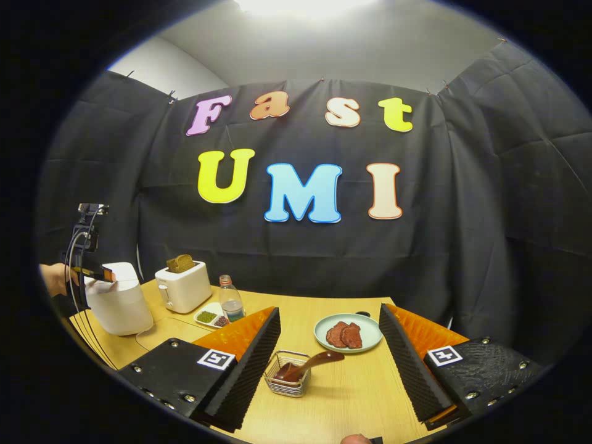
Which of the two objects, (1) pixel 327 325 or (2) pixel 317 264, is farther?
(2) pixel 317 264

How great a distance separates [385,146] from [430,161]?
0.25 metres

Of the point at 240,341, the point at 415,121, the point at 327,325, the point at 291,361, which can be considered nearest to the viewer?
the point at 240,341

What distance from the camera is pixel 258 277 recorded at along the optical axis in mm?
923

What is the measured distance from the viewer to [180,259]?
2.078 ft

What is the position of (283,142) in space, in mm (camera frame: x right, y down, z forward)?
(-76, -453, 928)

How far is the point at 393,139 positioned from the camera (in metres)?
0.86

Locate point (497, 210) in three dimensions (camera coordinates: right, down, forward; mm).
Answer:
(730, -55, 440)

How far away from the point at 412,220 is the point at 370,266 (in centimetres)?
31.5

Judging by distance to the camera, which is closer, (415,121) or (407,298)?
(407,298)

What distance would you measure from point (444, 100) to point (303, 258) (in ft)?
4.55

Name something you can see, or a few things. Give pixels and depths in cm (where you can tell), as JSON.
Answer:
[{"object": "wooden table", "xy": [357, 394]}, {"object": "wire chopstick holder", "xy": [286, 376]}, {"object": "pale green plate", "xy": [357, 336], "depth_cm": 42.7}]

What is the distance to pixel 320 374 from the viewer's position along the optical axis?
313 mm

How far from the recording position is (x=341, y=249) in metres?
0.86

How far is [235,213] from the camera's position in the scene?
0.95 m

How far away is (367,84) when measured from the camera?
90.8cm

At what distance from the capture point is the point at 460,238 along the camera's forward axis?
1.886ft

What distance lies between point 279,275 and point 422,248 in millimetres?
669
